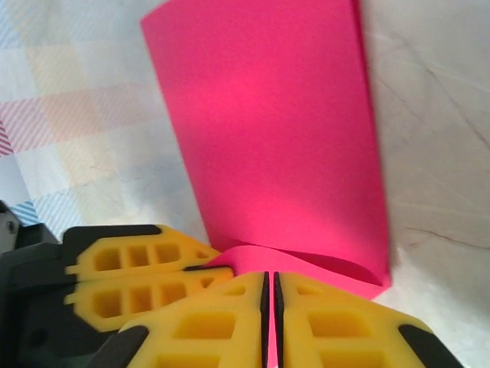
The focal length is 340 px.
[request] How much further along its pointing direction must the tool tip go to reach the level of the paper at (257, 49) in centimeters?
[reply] 4.3
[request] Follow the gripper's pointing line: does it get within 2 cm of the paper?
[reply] no
